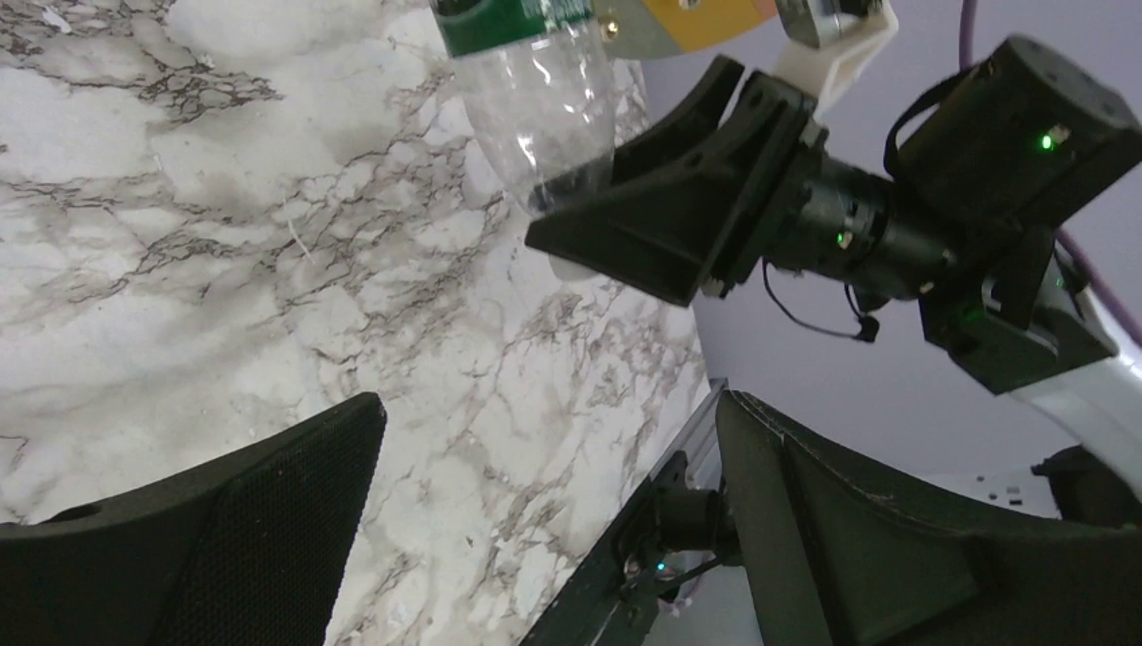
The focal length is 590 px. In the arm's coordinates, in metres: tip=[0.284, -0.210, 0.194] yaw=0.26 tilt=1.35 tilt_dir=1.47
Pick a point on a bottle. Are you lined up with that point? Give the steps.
Bottle: pixel (525, 43)
Spot straight below the gripper: (179, 437)
Offset right in the image ≈ 0.024 m
Offset up in the image ≈ 0.143 m
Image right, in the arm's axes = (cos(yaw), sin(yaw)) = (cos(0.26), sin(0.26)) = (0.966, 0.257)
Image up, in the arm's axes = (-sin(yaw), cos(yaw)) = (-0.257, 0.966)
Move = offset right × image right + offset up × image up = 0.024 × (0.966, 0.257) + 0.143 × (-0.257, 0.966) = (-0.014, 0.144) m
New position = tip + move = (0.284, -0.210) + (-0.014, 0.144) = (0.270, -0.066) m
Distance to move = √((-0.014)² + 0.144²) = 0.145 m
Lined up (within 0.02 m)? 0.145 ≥ 0.02, so no
